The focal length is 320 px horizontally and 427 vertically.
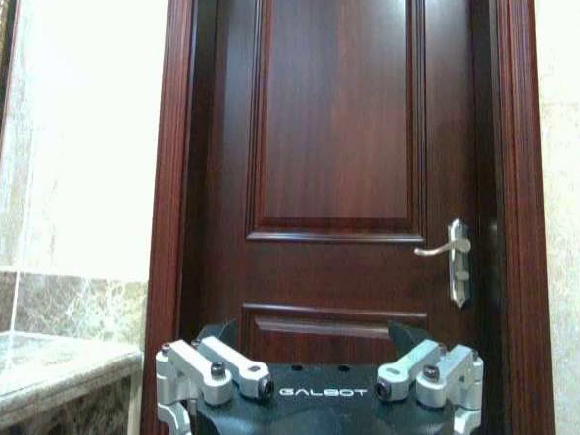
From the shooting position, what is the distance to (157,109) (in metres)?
0.800

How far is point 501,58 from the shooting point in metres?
0.639

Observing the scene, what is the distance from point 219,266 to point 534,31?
0.792 m

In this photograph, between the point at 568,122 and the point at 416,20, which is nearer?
the point at 568,122

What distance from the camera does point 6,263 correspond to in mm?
783

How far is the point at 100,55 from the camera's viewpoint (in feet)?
2.802

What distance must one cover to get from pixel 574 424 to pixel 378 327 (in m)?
0.363

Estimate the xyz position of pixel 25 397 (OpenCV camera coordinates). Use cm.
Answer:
(-37.9, 19.4, 45.9)

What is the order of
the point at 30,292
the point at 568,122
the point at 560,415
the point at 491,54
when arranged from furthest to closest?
1. the point at 30,292
2. the point at 491,54
3. the point at 568,122
4. the point at 560,415

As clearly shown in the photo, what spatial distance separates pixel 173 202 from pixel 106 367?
0.288 metres

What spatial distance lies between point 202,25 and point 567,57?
0.821m

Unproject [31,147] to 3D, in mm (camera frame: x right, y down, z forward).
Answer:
(-682, -139, 852)

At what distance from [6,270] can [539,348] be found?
1.158 m

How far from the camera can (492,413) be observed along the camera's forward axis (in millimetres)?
619

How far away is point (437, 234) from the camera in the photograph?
0.724m

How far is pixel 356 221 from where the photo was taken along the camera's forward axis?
765 mm

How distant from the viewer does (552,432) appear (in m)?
0.537

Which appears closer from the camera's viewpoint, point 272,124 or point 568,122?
point 568,122

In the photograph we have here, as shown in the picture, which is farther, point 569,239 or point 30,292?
point 30,292

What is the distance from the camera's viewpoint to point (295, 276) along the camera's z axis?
2.557 feet

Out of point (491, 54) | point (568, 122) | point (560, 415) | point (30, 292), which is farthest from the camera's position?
point (30, 292)

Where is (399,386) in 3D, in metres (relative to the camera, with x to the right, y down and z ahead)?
(0.042, 0.049, 0.119)

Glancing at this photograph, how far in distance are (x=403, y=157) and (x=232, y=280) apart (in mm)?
481
